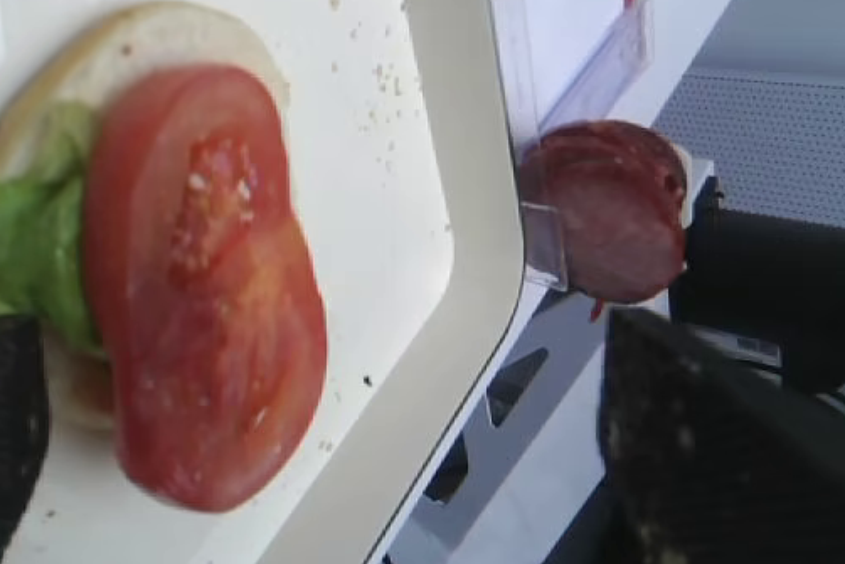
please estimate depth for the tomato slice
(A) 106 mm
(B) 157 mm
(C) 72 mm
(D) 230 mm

B

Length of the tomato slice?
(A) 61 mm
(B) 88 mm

B

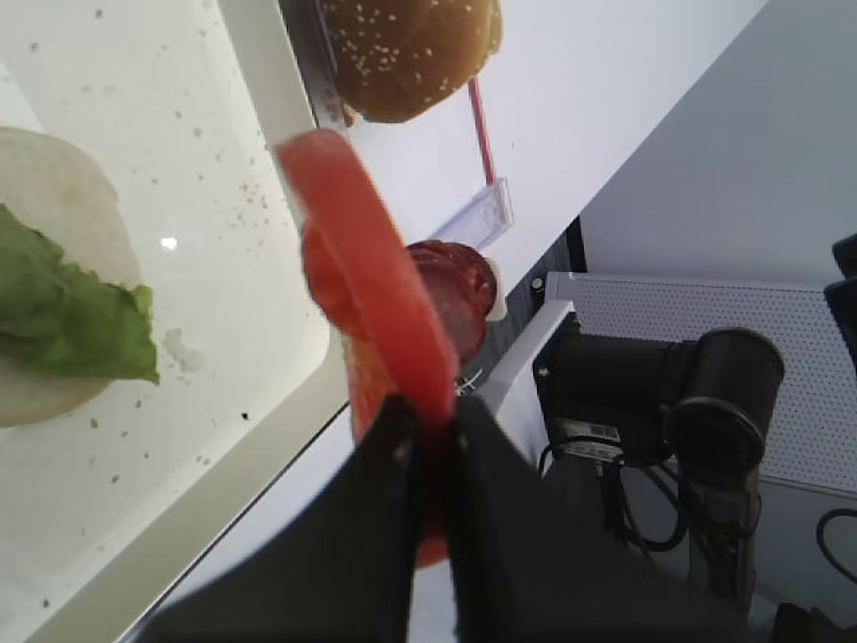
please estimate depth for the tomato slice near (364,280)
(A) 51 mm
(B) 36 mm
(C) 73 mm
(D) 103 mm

D

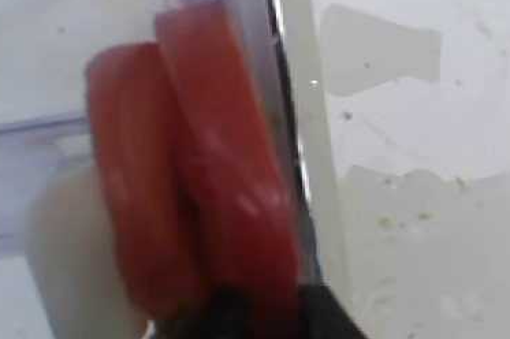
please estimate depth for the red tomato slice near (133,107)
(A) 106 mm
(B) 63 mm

A

